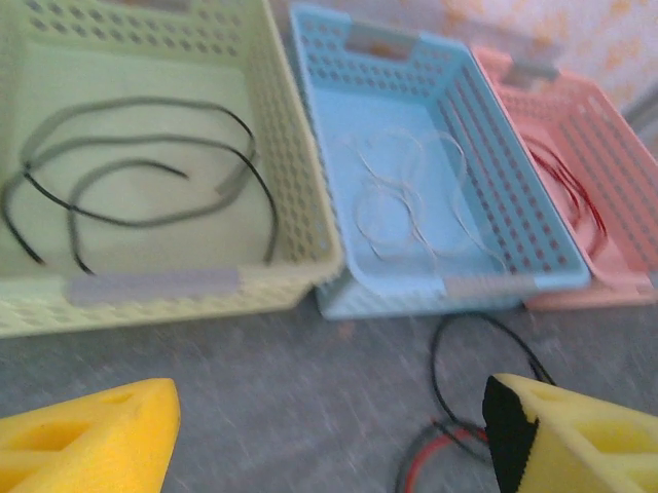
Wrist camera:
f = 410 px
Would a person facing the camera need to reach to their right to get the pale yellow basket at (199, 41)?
Yes.
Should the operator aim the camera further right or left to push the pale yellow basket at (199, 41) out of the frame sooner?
Right.
